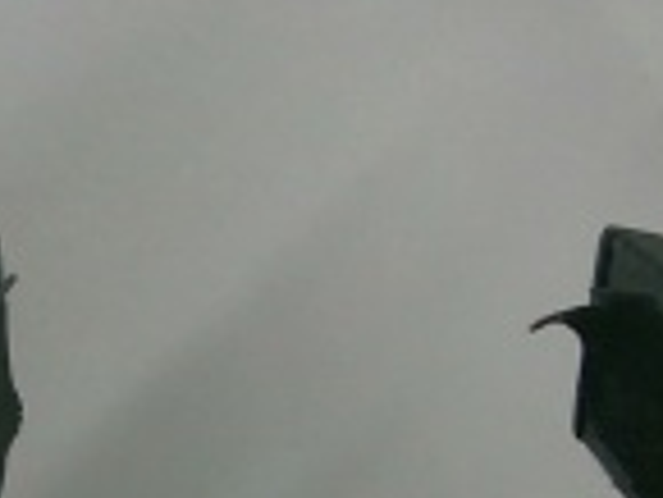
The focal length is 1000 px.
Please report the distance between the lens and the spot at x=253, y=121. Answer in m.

approximately 0.204 m

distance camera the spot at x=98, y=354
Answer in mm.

approximately 182 mm

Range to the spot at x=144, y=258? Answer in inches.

approximately 7.5 in

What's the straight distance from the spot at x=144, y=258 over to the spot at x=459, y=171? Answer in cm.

approximately 6.7 cm

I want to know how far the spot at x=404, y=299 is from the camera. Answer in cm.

approximately 19.8 cm

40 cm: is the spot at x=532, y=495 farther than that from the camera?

nope

